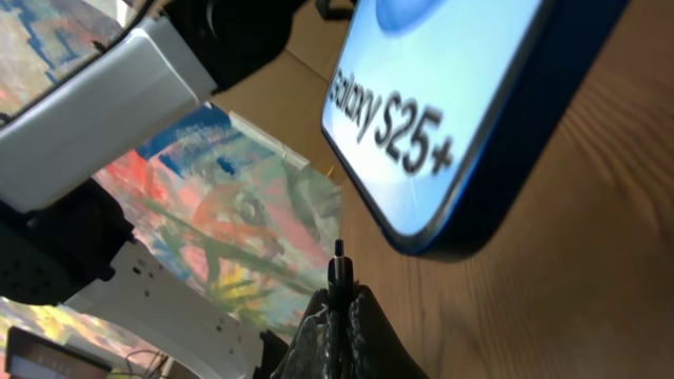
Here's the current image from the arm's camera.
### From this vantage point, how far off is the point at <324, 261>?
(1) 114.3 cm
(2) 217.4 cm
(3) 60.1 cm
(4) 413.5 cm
1

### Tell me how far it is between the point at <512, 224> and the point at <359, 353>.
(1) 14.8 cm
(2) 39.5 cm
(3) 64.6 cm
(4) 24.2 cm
2

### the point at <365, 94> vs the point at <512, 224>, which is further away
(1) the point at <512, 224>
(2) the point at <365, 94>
1

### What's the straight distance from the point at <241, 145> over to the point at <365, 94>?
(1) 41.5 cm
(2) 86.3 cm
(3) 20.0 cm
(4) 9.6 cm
2

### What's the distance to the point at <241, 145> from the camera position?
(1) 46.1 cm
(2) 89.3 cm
2

